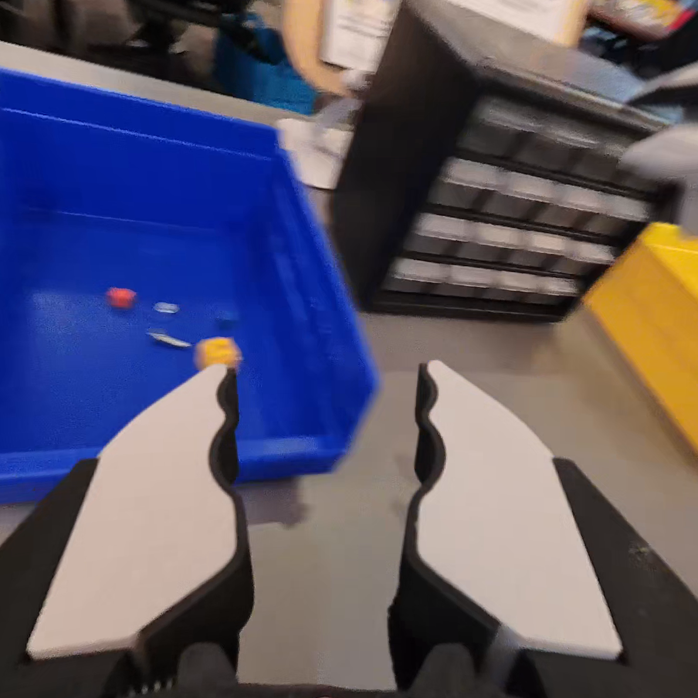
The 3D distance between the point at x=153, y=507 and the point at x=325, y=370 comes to nine inches.
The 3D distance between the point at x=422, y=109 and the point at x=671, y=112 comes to eight inches.
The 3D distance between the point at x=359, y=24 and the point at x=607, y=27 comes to one hundred fourteen inches.
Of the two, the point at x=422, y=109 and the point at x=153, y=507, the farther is the point at x=422, y=109.
